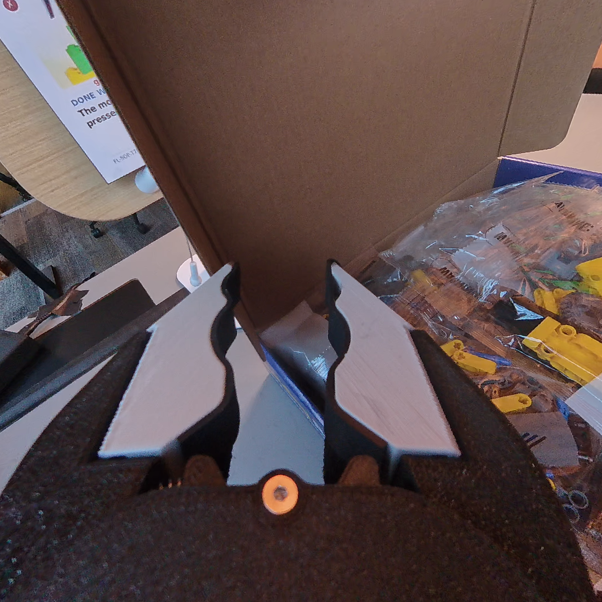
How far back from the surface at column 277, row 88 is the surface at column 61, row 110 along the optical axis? 5.2 cm
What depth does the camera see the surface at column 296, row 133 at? 16.0 cm
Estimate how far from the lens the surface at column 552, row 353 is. 18.4 cm
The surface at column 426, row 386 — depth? 7.8 cm
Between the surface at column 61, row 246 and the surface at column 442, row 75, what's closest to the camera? the surface at column 442, row 75
